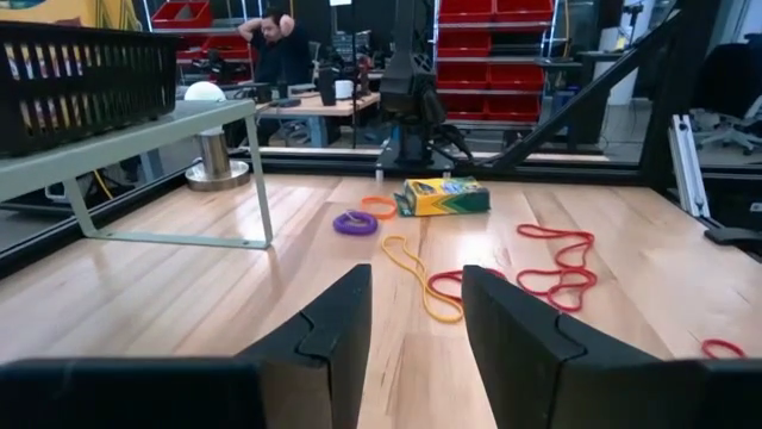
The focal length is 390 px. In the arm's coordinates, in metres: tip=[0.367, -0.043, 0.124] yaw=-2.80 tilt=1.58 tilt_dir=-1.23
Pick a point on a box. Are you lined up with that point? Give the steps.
Box: at (435, 197)
Going straight down, the gripper lands: below the picture
Gap right in the picture ≈ 0.052 m
Gap up in the picture ≈ 0.364 m
Picture right, in the arm's axes = (cos(yaw), sin(yaw)) = (cos(-2.80), sin(-2.80)) = (-0.942, -0.335)
Picture up, in the arm's axes = (-sin(yaw), cos(yaw)) = (0.335, -0.942)
Move = gap right × picture right + gap up × picture up = 0.052 × (-0.942, -0.335) + 0.364 × (0.335, -0.942) = (0.073, -0.360) m
New position = tip + move = (0.367, -0.043) + (0.073, -0.360) = (0.440, -0.403) m
Distance to move = √(0.073² + (-0.360)²) = 0.367 m
Lined up (within 0.02 m)? 0.367 ≥ 0.02, so no
